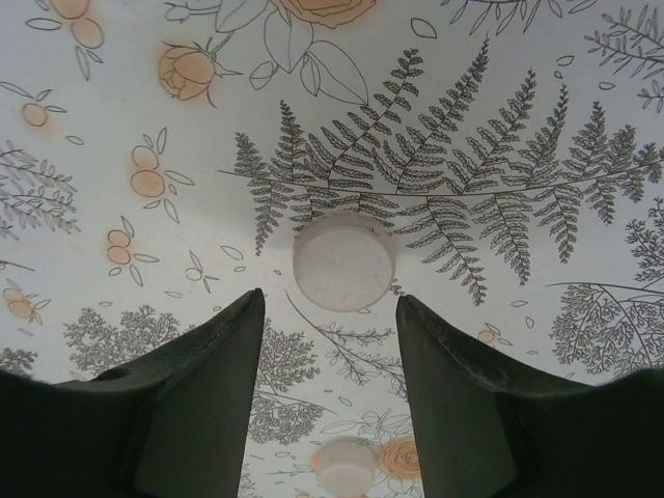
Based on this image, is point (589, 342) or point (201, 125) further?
point (589, 342)

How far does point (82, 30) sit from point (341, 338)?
15.0cm

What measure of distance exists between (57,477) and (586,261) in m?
0.179

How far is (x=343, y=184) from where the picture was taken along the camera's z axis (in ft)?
0.494

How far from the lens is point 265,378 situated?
0.201 metres

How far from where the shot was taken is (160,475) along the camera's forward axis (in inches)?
2.63

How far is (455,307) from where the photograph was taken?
176mm

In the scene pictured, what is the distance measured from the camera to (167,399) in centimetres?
6.3

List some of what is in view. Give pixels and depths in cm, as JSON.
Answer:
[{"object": "desk", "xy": [540, 93], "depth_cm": 13.3}, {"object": "white cap", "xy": [343, 260], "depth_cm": 15.3}]

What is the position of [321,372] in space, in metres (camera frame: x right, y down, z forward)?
(-0.006, 0.061, 0.198)

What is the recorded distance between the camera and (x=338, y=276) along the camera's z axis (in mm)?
156

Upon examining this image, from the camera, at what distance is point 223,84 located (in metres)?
0.135

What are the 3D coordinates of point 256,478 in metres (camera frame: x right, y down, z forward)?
(-0.046, 0.138, 0.242)

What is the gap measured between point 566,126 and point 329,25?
3.39 inches

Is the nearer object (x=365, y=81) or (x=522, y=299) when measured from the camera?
(x=365, y=81)

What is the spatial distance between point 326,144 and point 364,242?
0.037 metres

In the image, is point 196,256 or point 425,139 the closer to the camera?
point 425,139

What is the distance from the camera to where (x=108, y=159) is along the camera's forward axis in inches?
5.86
